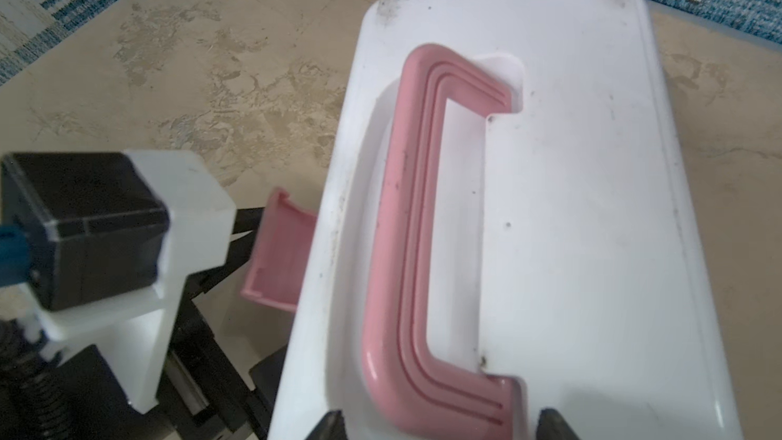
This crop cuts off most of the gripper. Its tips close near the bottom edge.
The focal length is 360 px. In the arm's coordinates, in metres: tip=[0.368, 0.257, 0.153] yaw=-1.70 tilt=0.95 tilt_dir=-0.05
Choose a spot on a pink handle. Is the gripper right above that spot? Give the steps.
Pink handle: pixel (448, 405)
Going straight down, the gripper lands at: (436, 437)
Gap right in the image ≈ 0.002 m
Gap up in the image ≈ 0.007 m
Image right, in the arm's axes = (cos(yaw), sin(yaw)) = (cos(-1.70), sin(-1.70)) = (-0.129, -0.992)
Image up, in the arm's axes = (-sin(yaw), cos(yaw)) = (0.992, -0.129)
Move = gap right × image right + gap up × image up = 0.002 × (-0.129, -0.992) + 0.007 × (0.992, -0.129) = (0.007, -0.003) m
New position = tip + move = (0.368, 0.257) + (0.007, -0.003) = (0.375, 0.254) m
Distance to move = √(0.007² + (-0.003)²) = 0.008 m
Lined up (within 0.02 m)? 0.008 < 0.02, so yes
